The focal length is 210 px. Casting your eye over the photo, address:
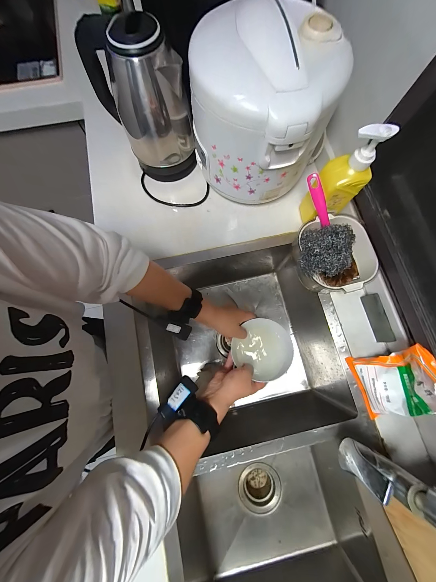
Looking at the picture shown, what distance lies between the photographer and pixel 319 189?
15.79 inches

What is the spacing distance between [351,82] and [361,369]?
61.1 cm

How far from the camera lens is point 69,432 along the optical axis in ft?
0.745

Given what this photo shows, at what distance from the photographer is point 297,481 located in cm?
53.7

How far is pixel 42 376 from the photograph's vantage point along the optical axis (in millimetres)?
217

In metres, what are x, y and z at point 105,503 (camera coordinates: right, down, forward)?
(-0.120, 0.225, 0.220)

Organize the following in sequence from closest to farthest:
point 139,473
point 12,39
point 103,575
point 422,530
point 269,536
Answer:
point 103,575, point 139,473, point 422,530, point 269,536, point 12,39

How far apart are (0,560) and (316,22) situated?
680 mm

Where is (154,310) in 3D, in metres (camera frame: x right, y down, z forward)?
(-0.120, 0.038, 0.391)

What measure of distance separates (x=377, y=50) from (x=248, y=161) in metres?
0.350

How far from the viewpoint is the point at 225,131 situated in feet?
1.120

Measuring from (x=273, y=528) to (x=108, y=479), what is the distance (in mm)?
542

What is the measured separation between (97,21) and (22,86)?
457 millimetres

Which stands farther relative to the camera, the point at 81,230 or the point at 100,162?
the point at 100,162

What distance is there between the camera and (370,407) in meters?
0.404

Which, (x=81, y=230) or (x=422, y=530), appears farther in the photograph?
(x=422, y=530)

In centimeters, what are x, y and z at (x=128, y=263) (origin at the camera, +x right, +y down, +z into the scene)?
(-12.7, -3.9, 29.5)

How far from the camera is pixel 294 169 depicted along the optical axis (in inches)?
16.32

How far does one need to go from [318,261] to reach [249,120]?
25.6cm

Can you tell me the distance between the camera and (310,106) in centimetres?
31.5

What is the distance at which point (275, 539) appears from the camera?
0.512 m

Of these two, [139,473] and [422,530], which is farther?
[422,530]

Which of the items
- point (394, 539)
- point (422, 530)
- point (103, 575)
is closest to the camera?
point (103, 575)
